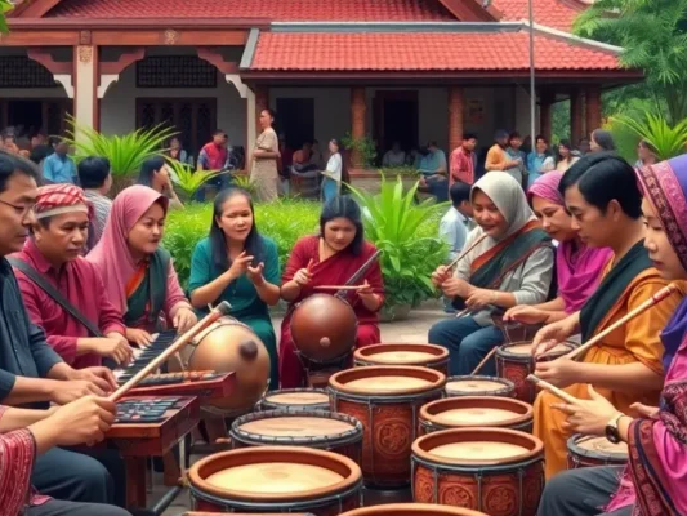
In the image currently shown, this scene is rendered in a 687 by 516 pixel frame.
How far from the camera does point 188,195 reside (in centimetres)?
1310

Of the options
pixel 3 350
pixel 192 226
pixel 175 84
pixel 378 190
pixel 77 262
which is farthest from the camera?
pixel 175 84

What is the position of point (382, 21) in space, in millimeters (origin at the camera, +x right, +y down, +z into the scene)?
(699, -4277, 19456)

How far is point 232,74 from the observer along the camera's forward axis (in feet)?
61.9

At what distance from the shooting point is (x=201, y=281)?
20.4 feet

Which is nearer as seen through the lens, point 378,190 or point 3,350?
point 3,350

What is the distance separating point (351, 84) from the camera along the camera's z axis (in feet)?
61.1

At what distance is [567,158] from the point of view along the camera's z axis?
15.6m

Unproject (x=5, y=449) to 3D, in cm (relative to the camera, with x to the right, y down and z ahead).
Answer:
(-80, 46, 255)

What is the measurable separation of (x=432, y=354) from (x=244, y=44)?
14.3 metres

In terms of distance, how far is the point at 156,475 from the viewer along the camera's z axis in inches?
226

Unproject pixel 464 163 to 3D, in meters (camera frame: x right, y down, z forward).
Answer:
(1.73, -1.35, 15.41)

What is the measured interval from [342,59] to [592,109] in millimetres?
4735

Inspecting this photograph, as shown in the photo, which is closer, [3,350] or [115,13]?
[3,350]

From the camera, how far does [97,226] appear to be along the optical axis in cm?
669

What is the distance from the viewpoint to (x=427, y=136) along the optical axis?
2093cm

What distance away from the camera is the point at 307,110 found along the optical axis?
817 inches

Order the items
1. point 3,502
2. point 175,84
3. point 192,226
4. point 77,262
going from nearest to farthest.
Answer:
point 3,502 < point 77,262 < point 192,226 < point 175,84

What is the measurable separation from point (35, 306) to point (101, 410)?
1.82 m

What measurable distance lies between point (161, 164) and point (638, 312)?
5.21 meters

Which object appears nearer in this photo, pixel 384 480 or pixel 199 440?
pixel 384 480

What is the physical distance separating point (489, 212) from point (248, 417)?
2217mm

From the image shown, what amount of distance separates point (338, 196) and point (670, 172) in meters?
3.84
